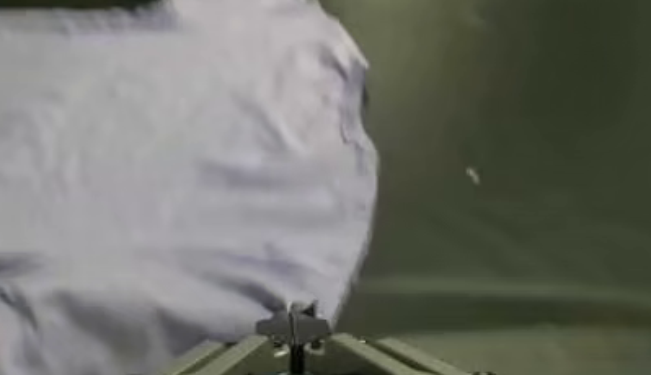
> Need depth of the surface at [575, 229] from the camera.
335 millimeters
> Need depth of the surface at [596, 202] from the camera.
355 millimeters
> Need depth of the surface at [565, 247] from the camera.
322 millimeters
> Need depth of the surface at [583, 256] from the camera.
316 millimeters
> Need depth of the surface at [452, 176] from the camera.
370 millimeters
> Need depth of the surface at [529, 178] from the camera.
372 millimeters
